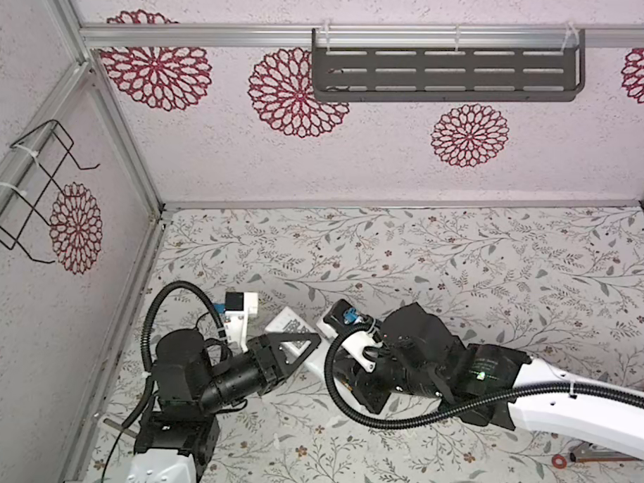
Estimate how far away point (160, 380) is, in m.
0.606
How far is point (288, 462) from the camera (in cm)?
86.1
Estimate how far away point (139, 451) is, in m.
0.582
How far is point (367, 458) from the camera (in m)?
0.863
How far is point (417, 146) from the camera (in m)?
1.168
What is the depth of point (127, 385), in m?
0.951
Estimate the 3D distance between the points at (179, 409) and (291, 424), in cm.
30.2
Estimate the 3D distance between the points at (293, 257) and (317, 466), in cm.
45.0
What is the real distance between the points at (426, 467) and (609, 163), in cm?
80.0
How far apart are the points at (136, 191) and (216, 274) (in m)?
0.300
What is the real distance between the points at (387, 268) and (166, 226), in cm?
53.5
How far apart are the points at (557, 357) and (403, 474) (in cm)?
36.3
